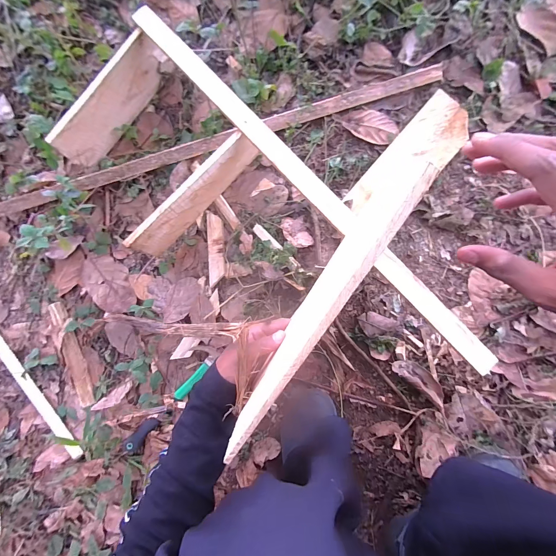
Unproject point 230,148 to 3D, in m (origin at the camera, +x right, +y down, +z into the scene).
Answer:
(-0.084, -0.229, 0.504)

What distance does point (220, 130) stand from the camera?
612 mm

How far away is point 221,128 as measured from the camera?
611 mm

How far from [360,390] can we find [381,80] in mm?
632

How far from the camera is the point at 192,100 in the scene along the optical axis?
633 mm

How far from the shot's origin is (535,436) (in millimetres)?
479

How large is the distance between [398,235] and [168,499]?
1.818ft

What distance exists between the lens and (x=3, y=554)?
554 millimetres

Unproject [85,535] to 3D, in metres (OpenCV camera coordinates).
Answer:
(-0.372, 0.499, 0.550)

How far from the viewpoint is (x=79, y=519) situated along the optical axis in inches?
22.09

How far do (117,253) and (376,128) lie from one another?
0.61 meters

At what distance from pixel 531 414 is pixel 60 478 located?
0.90m

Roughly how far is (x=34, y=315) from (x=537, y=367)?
3.379ft

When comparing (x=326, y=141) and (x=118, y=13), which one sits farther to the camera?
(x=118, y=13)

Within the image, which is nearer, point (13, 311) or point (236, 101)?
point (236, 101)

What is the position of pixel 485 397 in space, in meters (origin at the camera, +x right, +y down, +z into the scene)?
(0.382, 0.220, 0.518)

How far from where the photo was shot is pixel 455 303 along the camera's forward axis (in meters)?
0.54

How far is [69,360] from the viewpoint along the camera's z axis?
598 mm

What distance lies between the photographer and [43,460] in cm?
58.2

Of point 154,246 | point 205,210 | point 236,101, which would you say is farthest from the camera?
point 205,210

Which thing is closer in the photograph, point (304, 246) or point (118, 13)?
point (304, 246)

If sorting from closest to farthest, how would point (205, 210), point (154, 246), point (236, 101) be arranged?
point (236, 101)
point (154, 246)
point (205, 210)

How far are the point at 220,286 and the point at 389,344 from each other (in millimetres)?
358
